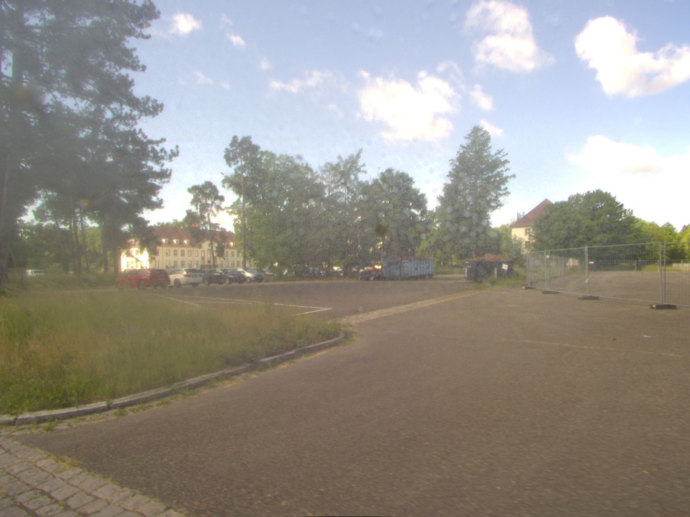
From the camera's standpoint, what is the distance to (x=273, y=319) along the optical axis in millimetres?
9178

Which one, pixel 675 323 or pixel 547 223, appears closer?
pixel 675 323

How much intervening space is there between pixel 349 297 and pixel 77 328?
1222 centimetres

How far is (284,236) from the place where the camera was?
34.7 m

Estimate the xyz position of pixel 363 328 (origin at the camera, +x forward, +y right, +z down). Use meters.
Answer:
(10.30, 0.47, 1.65)

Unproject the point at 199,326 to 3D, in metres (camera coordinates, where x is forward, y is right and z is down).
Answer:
(7.75, -2.65, 1.21)

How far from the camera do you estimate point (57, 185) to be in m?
24.0

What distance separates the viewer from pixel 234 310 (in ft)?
32.7

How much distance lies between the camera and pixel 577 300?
16.6 meters

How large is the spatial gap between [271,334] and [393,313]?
6924 mm

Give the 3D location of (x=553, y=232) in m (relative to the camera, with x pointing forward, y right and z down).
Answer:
(68.97, 33.99, -4.11)

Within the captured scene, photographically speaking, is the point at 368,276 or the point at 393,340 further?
the point at 368,276

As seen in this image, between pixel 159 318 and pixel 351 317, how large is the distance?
20.3 feet

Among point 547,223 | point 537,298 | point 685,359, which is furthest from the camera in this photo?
point 547,223

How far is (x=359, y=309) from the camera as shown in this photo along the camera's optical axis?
14.4m

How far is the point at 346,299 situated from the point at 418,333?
28.1ft

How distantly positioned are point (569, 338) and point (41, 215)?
303ft

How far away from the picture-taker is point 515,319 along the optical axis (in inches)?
447

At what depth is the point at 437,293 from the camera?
2161cm

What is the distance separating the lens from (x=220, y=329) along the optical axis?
26.2 ft

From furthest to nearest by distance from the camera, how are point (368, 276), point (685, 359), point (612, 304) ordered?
point (368, 276) → point (612, 304) → point (685, 359)

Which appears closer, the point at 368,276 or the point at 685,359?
the point at 685,359

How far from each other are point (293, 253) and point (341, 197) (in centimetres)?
862
